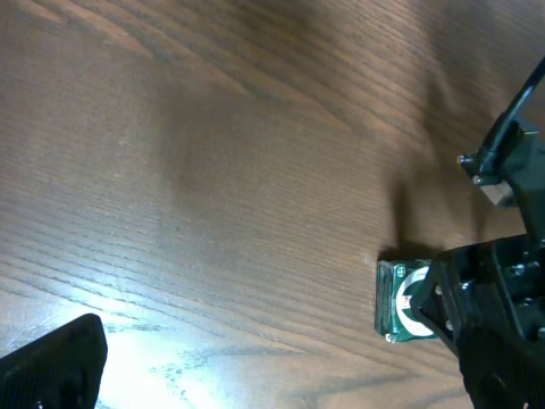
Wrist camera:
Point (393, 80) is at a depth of 31.1 centimetres.
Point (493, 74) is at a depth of 34.1 centimetres.
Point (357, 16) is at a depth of 30.1 centimetres.
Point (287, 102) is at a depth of 28.5 centimetres.
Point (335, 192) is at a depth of 29.7 centimetres.
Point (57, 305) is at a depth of 24.2 centimetres.
